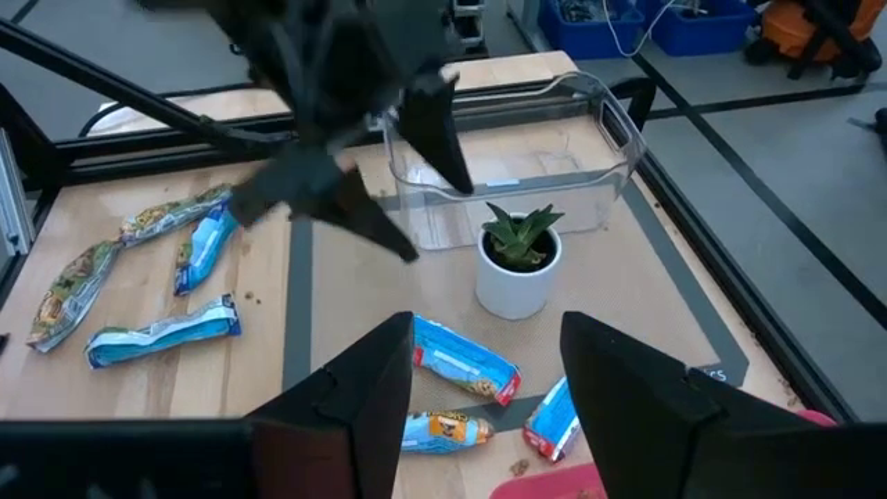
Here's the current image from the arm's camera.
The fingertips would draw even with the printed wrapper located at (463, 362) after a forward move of 23.0 centimeters.
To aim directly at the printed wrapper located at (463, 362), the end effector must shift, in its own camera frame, down.
